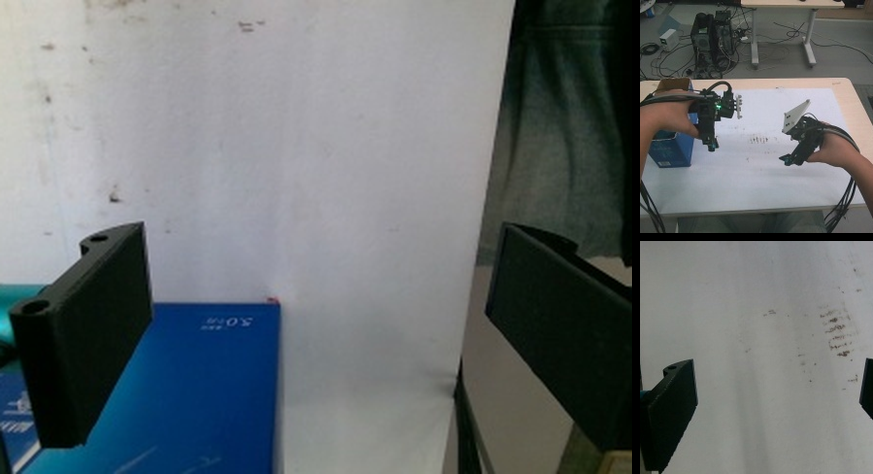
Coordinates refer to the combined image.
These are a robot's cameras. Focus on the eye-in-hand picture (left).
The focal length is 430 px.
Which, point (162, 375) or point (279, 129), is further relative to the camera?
point (279, 129)

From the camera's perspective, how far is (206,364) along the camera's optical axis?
9.74 inches

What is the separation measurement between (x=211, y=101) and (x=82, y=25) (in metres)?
0.09

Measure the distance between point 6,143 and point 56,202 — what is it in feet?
0.16

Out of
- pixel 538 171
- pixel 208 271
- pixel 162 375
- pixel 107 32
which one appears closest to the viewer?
pixel 162 375

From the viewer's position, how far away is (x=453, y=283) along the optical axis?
1.075 ft

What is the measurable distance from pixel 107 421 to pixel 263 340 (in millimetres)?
103

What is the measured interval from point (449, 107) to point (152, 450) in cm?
26.1

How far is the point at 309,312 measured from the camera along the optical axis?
12.96 inches

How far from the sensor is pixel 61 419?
6.7 cm

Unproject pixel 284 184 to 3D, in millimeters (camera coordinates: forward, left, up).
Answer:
(296, 22, 36)

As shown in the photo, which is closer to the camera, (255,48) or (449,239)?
(255,48)

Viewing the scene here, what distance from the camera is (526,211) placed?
42.0cm

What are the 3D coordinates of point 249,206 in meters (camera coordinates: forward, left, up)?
(0.299, 0.047, 0.021)

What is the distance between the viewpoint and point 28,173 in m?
0.28

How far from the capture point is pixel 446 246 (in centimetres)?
31.8

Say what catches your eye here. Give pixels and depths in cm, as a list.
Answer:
- blue box (202,396): 22.2 cm

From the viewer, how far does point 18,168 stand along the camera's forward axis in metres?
0.28
